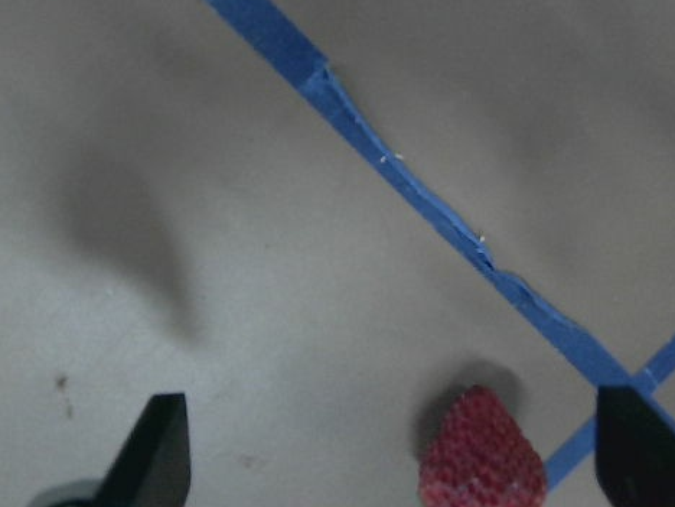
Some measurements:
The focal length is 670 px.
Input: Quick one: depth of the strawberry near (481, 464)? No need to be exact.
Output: 0.17 meters.
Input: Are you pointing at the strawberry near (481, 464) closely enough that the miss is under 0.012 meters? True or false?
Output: False.
